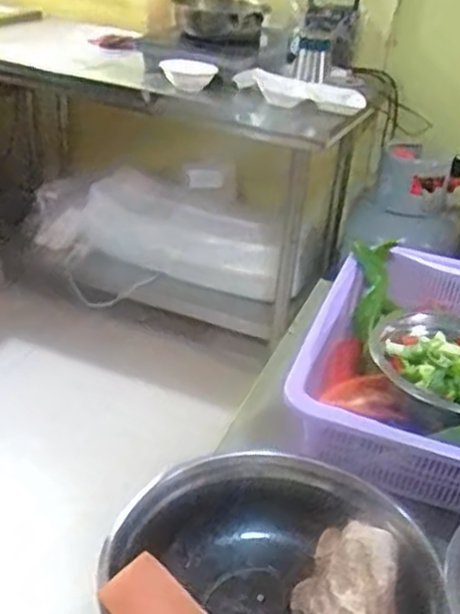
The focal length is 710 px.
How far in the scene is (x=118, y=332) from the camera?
228.5cm

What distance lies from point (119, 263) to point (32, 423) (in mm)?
565

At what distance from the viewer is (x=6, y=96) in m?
2.215

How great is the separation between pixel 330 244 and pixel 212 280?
40.0 cm

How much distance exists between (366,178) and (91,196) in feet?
2.768

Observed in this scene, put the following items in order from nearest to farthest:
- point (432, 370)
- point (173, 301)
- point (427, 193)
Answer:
point (432, 370), point (427, 193), point (173, 301)

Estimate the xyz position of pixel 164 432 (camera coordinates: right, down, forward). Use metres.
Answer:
(-0.198, 0.380, 2.118)

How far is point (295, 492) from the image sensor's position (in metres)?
0.615

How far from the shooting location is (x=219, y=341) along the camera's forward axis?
85.35 inches

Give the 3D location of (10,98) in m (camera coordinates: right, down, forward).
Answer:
(-0.644, -0.598, 2.236)

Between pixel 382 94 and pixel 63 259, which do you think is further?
pixel 63 259

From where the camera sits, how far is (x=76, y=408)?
2207 mm

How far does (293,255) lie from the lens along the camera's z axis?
2015mm

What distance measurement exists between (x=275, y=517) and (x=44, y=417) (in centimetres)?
171.7

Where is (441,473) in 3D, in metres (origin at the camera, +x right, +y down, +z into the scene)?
(0.193, 0.151, 0.624)

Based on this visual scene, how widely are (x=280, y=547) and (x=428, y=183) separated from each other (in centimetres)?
153.4

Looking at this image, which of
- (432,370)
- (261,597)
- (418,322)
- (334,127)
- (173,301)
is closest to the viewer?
(261,597)

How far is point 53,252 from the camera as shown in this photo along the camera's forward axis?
2323 millimetres

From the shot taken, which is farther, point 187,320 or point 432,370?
point 187,320

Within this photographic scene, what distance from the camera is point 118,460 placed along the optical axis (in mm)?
2142

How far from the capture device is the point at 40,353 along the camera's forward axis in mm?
2251

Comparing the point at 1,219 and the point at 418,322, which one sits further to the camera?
the point at 1,219

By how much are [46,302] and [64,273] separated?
12.0 cm
